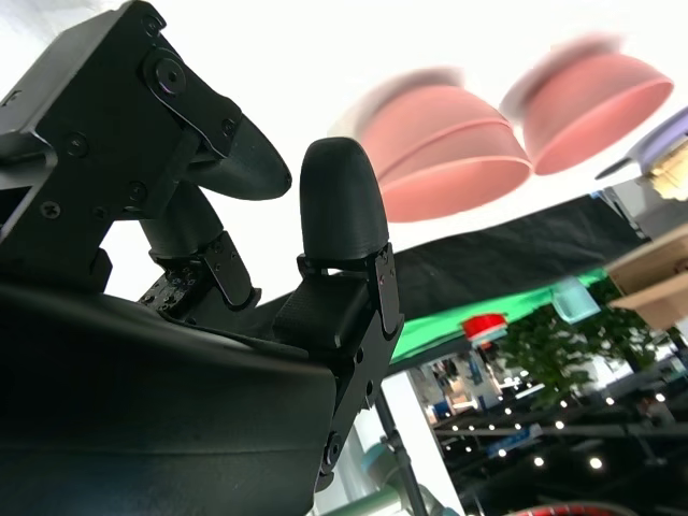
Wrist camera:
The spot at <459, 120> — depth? about 26.4 centimetres
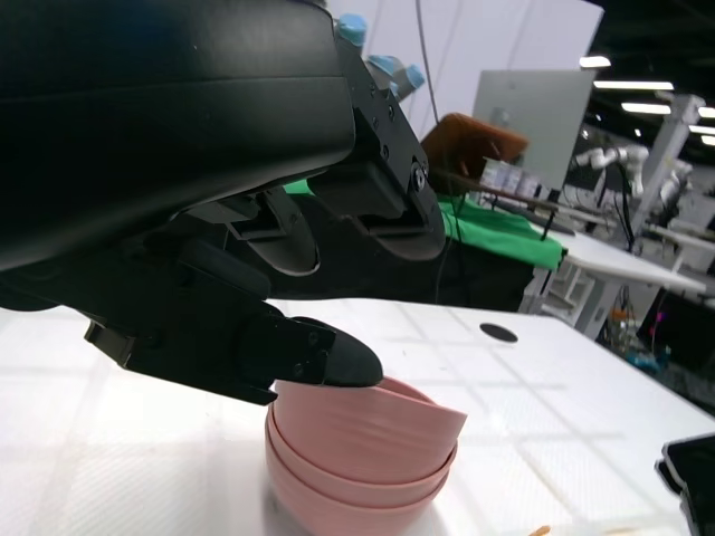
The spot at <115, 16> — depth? about 5.9 centimetres
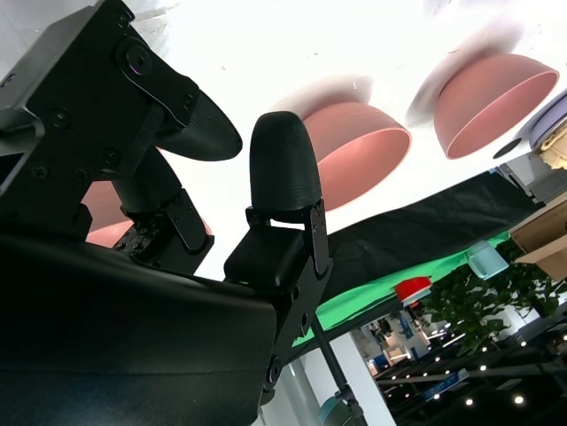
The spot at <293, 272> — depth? about 11.7 centimetres
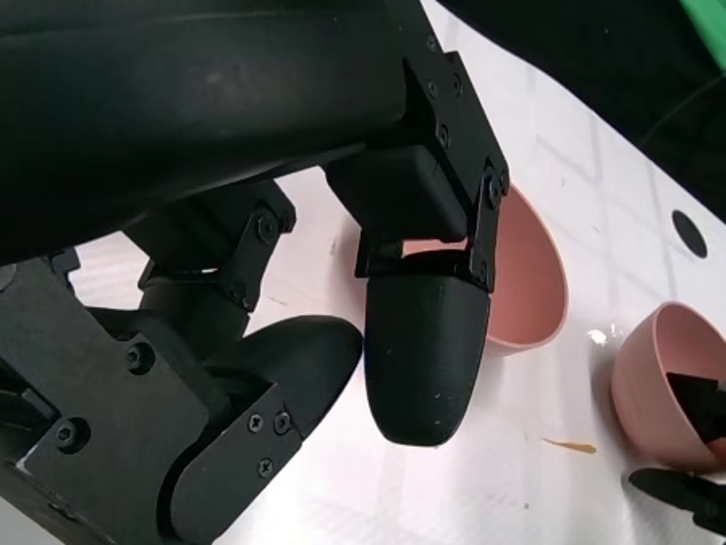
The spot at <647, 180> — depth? about 63.6 centimetres
